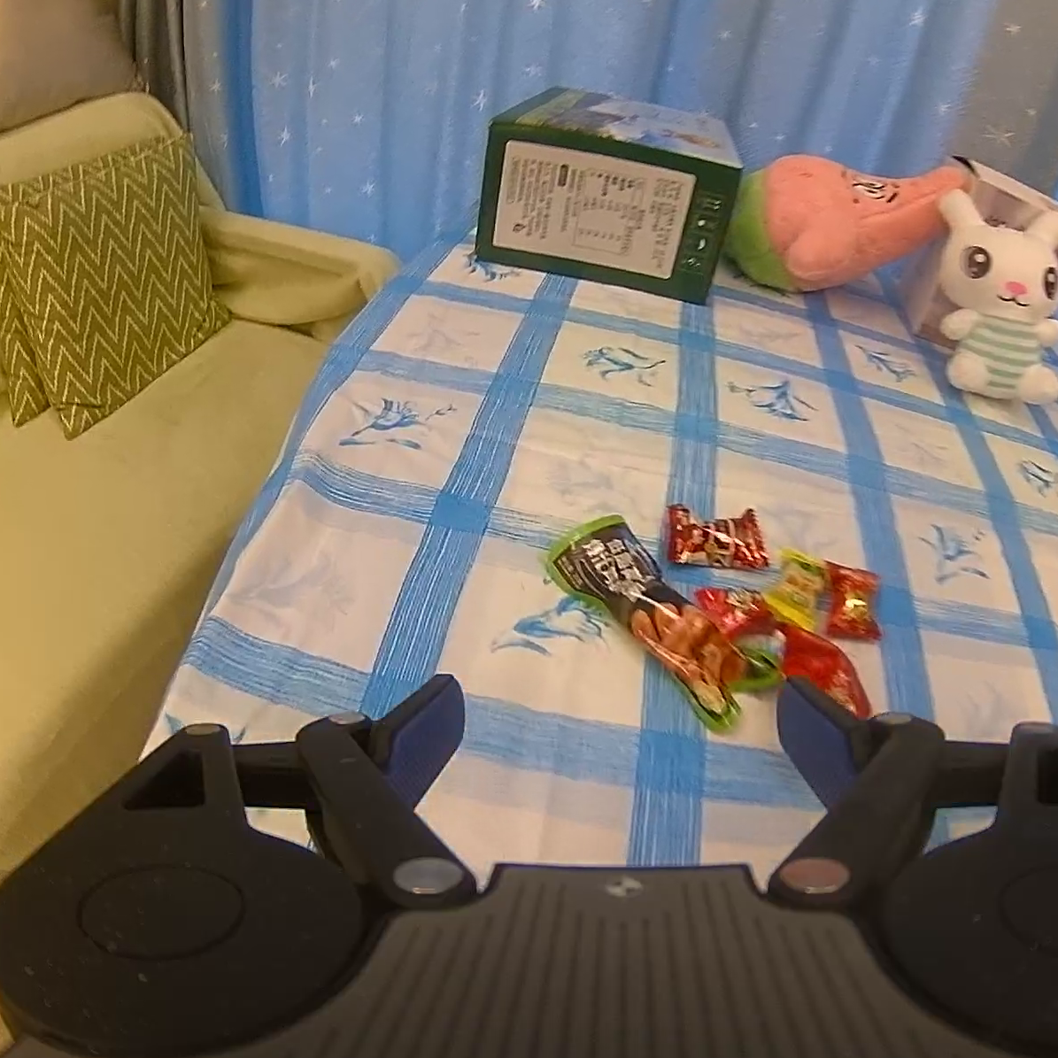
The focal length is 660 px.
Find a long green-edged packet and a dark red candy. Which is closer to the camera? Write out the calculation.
Long green-edged packet: pixel (654, 627), depth ≈ 28.7 cm
Dark red candy: pixel (716, 537), depth ≈ 34.0 cm
Comparison: 28.7 < 34.0
Closer to the camera: long green-edged packet
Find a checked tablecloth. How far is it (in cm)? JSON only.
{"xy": [482, 461], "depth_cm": 36.3}
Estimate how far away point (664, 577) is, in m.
0.330
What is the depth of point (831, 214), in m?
0.537
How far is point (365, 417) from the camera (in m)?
0.364
